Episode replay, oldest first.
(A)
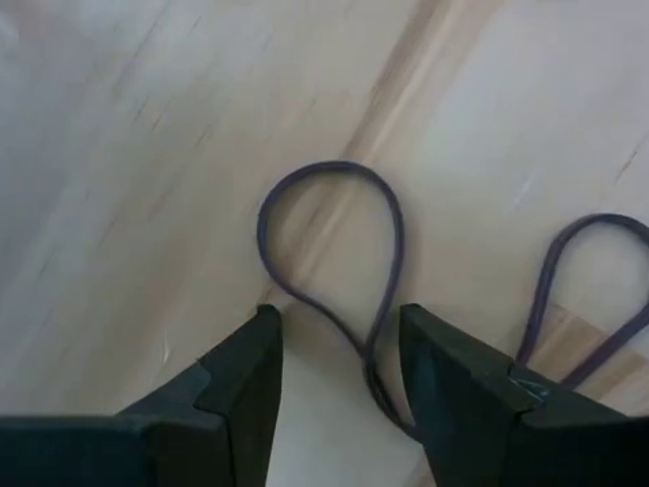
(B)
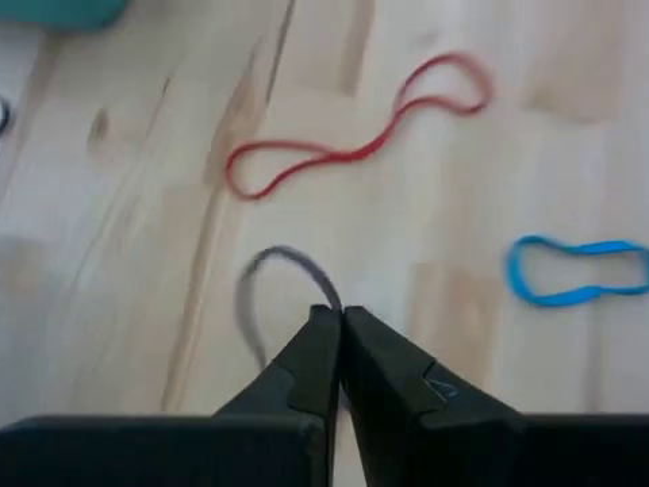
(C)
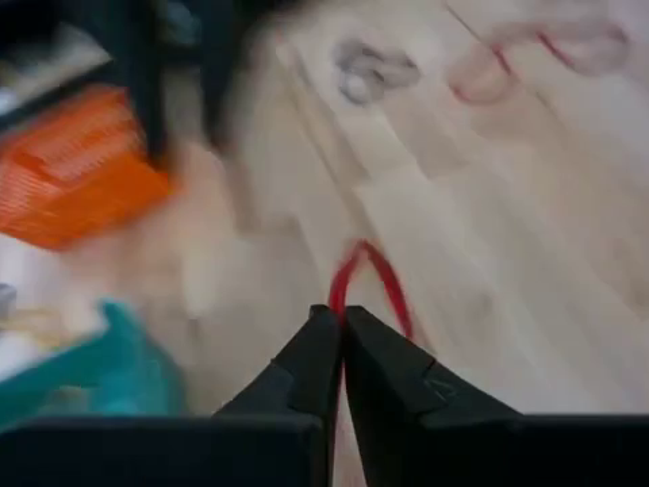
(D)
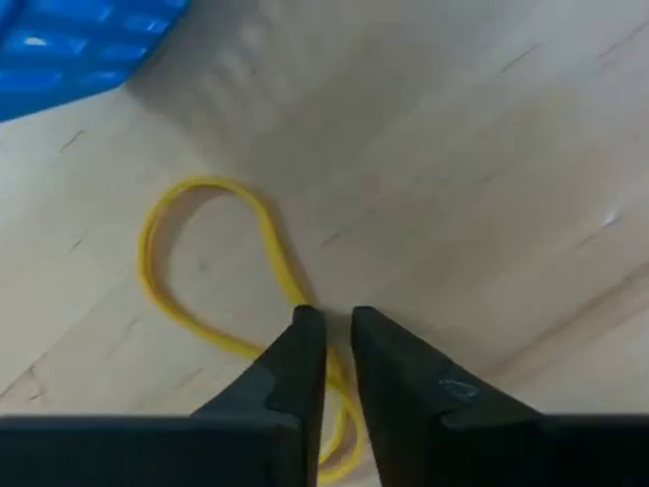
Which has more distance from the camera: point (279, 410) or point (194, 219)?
point (194, 219)

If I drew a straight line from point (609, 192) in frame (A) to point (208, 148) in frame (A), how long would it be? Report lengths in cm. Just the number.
9.6

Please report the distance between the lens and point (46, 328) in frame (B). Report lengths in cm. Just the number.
20.0

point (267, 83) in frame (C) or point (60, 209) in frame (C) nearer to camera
point (60, 209) in frame (C)

